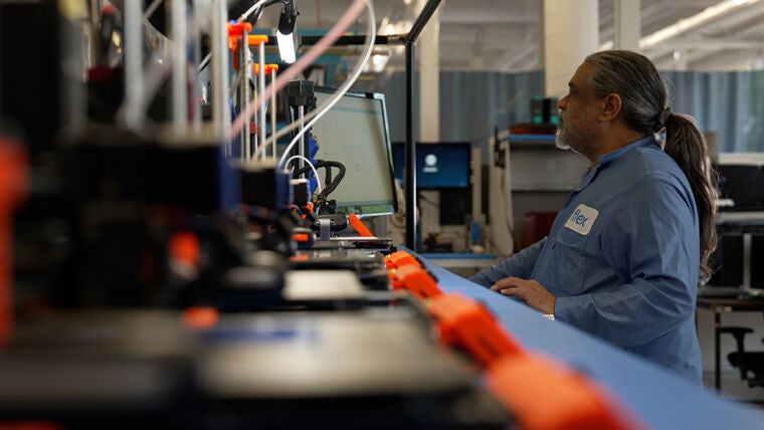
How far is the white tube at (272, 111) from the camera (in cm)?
180.7
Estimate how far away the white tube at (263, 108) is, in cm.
155.6
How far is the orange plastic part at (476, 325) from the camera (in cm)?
58.7
